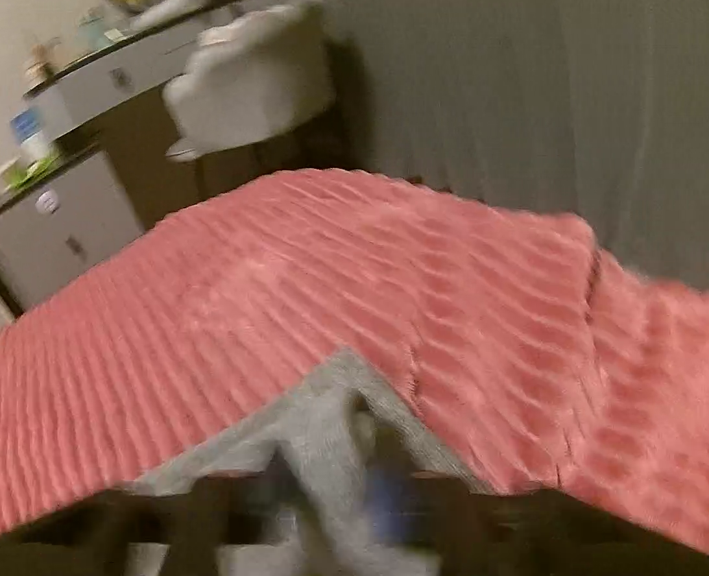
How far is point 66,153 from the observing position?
125.1 centimetres

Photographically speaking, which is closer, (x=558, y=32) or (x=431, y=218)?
(x=431, y=218)

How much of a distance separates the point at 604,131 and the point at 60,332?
0.971 m

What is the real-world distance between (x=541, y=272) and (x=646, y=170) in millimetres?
778

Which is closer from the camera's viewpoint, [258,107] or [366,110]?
[258,107]

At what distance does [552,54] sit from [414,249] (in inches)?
31.79

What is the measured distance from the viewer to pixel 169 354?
28.5cm

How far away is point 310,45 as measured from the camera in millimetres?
1187

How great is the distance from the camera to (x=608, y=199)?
3.074ft

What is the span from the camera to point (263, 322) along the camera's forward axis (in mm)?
284

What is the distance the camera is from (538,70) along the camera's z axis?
90.7 cm

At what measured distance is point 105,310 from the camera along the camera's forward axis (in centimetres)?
36.5

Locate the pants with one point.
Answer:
(332,412)

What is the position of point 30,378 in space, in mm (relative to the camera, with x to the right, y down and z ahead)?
(-255, 66, 316)

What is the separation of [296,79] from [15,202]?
2.779 ft

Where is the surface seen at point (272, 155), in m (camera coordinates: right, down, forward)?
(-0.259, -0.433, 1.517)

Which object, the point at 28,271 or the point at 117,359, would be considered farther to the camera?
the point at 28,271

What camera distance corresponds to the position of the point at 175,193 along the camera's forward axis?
1.431 meters
